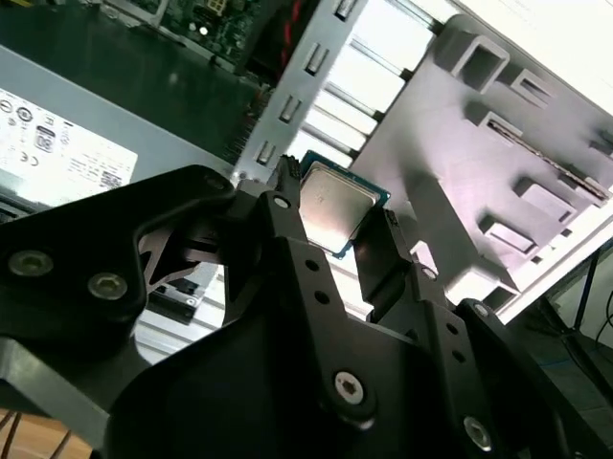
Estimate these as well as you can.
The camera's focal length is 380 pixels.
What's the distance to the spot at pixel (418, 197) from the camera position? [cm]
34.7 cm
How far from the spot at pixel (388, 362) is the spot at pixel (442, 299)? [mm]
39 mm
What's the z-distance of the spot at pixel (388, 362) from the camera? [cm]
8.0 cm
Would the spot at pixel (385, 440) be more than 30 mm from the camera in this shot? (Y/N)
Y
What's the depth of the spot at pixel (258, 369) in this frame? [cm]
6.7 cm
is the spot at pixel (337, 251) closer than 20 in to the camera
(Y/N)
Y
